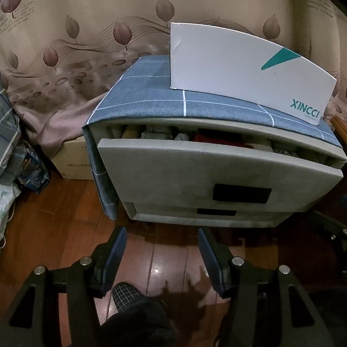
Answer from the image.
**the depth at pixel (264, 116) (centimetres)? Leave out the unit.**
20.1

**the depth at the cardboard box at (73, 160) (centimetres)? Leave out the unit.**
55.8

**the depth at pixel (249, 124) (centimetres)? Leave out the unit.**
19.5

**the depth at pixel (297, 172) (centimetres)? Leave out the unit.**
20.0

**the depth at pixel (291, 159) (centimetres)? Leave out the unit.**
19.6

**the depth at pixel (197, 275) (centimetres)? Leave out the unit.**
45.9

